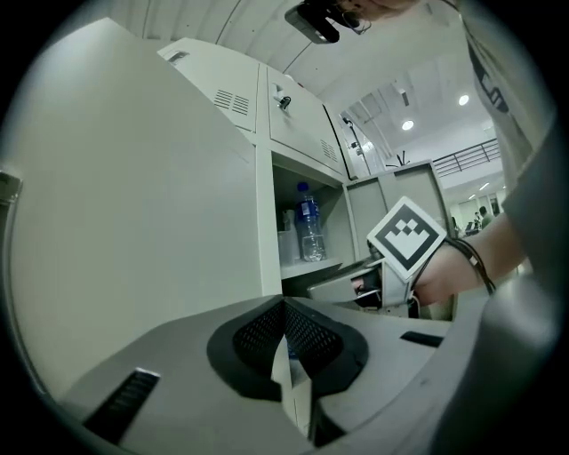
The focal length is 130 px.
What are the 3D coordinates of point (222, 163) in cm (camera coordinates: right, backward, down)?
(-6.8, -13.0, -6.9)

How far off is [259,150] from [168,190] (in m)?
0.172

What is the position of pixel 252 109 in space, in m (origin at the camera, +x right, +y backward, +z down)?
(-0.066, -0.220, -0.242)

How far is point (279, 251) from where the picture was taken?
285mm

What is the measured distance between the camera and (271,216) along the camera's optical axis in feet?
0.636

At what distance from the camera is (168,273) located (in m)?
0.067

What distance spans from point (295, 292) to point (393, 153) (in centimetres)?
689.0

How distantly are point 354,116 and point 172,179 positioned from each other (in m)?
5.085

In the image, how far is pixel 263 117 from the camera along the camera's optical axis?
0.232 m

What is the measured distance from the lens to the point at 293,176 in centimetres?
36.2

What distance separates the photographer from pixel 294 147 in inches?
10.50

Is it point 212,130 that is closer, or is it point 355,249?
point 212,130

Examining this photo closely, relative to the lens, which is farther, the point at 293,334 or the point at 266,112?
the point at 266,112

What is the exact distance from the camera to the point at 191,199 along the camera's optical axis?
0.093 meters

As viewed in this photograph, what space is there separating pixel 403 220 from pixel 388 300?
8.6cm

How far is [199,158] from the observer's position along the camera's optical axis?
102 millimetres

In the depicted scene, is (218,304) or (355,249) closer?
(218,304)

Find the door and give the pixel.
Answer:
(133, 222)
